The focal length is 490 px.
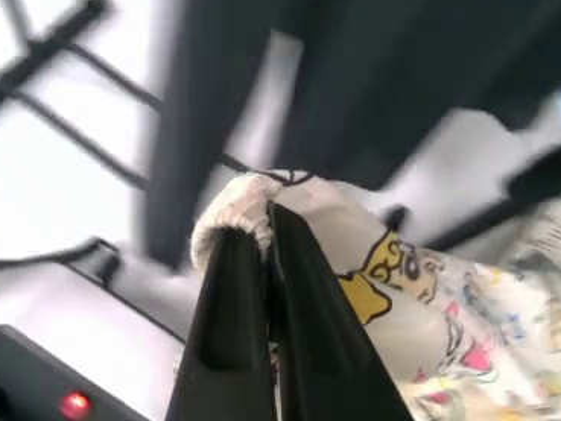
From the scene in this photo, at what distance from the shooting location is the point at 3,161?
0.807 metres

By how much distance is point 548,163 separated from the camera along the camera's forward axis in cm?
43.7

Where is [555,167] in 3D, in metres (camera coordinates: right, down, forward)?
(0.221, -0.034, 0.428)

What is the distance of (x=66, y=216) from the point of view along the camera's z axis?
0.803 metres

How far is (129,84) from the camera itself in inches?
36.12

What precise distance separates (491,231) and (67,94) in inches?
29.25

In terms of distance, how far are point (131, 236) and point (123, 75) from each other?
12.74 inches

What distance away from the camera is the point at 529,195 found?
0.455 meters

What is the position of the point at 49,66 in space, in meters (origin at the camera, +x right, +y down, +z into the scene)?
(-0.431, -0.270, 0.879)

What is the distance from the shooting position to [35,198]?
0.800 meters

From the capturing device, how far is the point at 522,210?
18.60 inches

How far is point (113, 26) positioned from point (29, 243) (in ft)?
1.537

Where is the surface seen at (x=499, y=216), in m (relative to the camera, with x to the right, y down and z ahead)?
(0.207, 0.007, 0.497)

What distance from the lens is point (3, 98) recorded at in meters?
0.822

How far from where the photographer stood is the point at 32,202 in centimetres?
79.6

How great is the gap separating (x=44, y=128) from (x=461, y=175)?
80.2 centimetres
